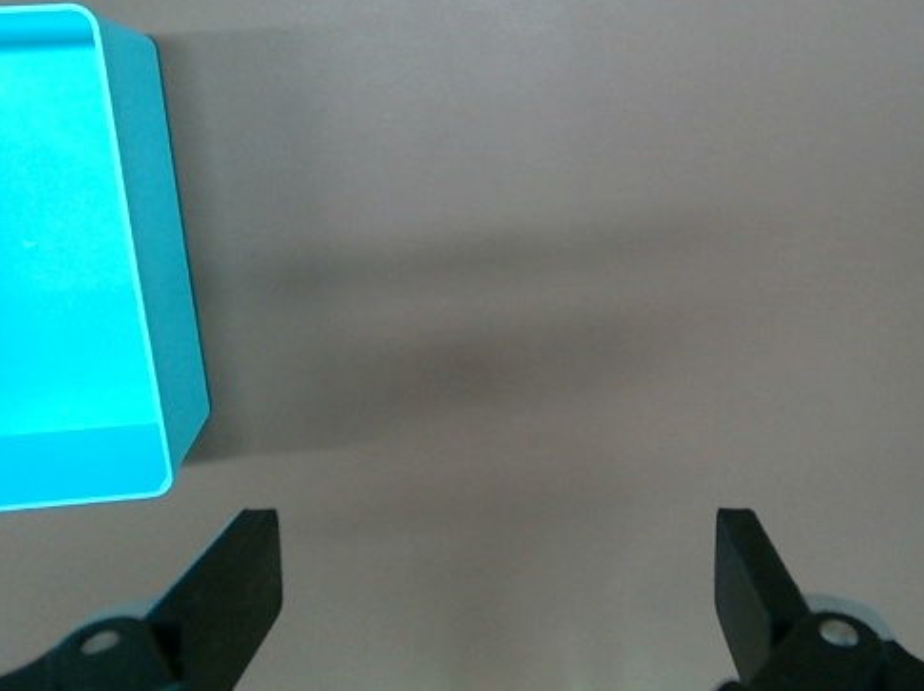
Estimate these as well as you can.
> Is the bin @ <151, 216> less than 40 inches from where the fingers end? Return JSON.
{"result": true}
